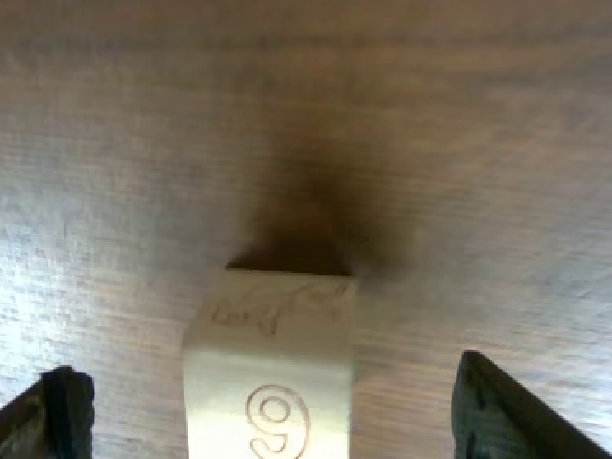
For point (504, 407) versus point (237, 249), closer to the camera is point (504, 407).
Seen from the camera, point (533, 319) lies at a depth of 11.8 cm.
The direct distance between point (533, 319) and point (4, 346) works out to 13.1 cm.
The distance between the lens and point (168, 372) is 13.4 cm.
